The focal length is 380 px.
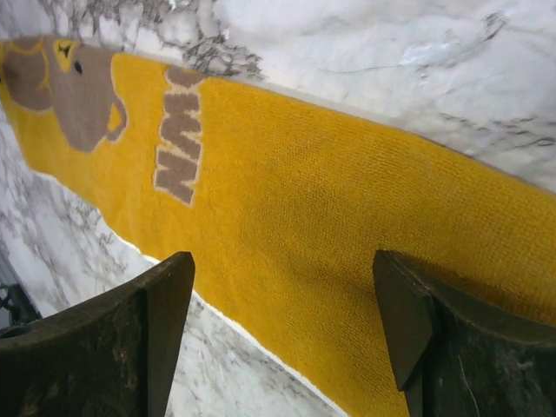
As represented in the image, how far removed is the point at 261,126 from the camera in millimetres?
182

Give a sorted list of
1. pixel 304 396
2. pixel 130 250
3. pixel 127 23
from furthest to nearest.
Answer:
pixel 130 250 > pixel 127 23 > pixel 304 396

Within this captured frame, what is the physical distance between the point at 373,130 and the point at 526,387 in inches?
4.22

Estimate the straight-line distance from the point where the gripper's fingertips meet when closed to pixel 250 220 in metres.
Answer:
0.05

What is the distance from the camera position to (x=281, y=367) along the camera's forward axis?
0.20 metres

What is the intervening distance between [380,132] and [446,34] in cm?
4.0

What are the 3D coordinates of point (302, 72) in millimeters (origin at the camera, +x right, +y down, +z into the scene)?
(11, -61, 168)

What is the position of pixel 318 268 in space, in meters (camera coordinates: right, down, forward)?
(0.018, 0.027, 0.168)

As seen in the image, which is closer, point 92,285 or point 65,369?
point 65,369

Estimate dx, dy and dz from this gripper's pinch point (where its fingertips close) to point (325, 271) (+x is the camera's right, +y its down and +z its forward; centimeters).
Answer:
(1.8, 0.8, 1.6)

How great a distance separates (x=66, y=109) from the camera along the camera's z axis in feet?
1.07

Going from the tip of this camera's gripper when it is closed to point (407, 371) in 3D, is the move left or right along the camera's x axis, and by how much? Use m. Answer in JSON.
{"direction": "right", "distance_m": 0.035}

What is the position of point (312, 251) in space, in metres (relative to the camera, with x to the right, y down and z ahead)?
(0.016, 0.019, 0.169)

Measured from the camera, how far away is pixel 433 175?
0.13 m

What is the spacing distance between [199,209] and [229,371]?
0.10 m

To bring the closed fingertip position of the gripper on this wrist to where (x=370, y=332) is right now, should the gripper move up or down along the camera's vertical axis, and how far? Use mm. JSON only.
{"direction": "down", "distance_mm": 32}

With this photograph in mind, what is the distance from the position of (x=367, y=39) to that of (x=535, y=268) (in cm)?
10.2

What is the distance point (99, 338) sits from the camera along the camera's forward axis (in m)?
0.08

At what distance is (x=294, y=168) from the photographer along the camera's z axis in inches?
6.73

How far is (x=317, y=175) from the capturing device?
162mm

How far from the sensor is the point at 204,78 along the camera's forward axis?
20.7 cm

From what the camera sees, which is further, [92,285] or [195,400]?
[92,285]

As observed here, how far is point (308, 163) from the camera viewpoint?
16.5cm

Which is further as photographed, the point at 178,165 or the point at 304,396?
the point at 178,165

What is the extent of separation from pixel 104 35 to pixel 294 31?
192mm

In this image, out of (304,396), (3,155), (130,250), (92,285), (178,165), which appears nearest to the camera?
(304,396)
